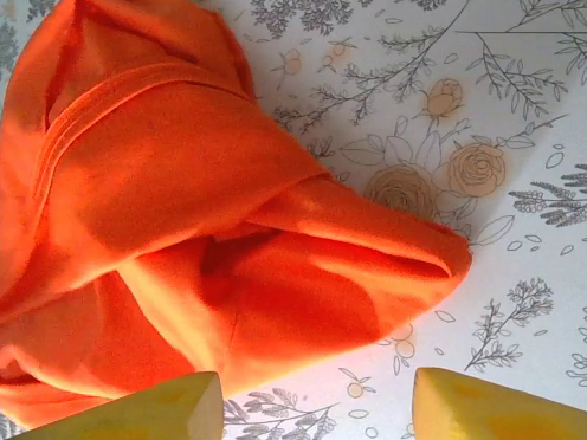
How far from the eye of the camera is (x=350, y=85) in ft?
0.828

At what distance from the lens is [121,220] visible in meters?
0.230

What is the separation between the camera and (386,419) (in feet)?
0.778

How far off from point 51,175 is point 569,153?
266 millimetres

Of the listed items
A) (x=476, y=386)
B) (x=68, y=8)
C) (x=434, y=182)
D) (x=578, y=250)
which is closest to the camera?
(x=476, y=386)

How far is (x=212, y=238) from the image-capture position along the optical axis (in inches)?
9.08

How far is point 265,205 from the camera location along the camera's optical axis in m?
0.218

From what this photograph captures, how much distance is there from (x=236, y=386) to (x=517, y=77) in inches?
7.88

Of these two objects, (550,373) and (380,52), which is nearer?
(550,373)

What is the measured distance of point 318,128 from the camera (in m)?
0.262

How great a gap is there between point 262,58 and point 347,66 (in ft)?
0.192

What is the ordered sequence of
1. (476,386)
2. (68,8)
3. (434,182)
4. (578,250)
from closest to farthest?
(476,386) < (578,250) < (434,182) < (68,8)

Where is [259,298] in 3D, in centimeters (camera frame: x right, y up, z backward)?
(-1.6, -3.7, -22.2)

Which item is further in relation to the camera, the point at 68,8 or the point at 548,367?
the point at 68,8

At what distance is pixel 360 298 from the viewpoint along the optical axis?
0.725ft

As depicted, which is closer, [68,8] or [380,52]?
[380,52]

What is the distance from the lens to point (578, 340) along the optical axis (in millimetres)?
195

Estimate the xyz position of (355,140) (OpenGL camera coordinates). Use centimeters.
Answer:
(3.4, 4.3, -25.0)

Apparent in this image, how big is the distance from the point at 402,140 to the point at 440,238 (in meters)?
0.062

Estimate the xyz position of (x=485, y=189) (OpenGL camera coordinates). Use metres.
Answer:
(0.091, 0.014, -0.216)

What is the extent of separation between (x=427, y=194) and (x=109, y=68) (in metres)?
0.186

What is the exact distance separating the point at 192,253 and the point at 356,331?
0.287 ft

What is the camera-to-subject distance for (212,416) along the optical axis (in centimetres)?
8.7
